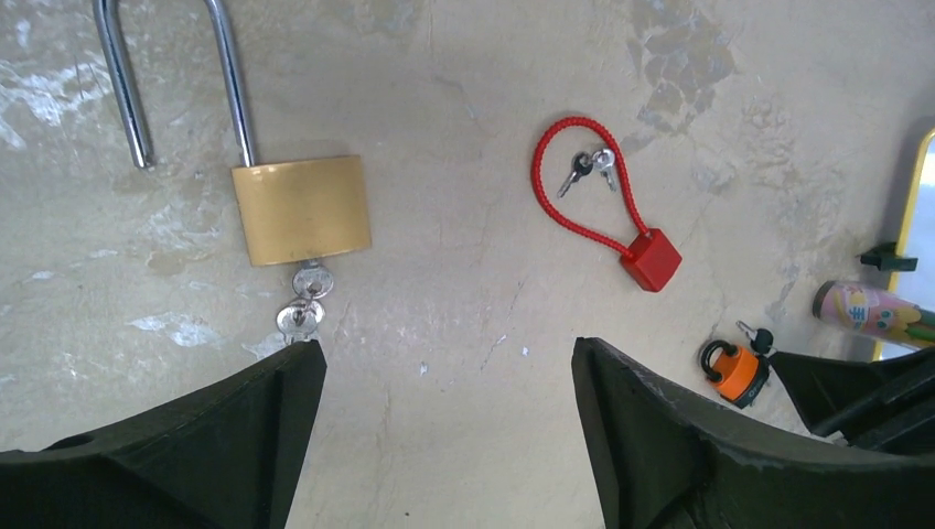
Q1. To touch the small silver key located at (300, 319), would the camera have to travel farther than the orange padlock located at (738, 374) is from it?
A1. no

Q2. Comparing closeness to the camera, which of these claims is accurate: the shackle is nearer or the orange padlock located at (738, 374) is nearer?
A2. the shackle is nearer

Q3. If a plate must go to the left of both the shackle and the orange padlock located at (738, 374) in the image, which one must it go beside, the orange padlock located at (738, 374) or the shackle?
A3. the shackle

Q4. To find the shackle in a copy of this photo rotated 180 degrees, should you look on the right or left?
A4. right

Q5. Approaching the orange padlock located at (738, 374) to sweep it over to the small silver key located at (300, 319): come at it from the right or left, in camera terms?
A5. right

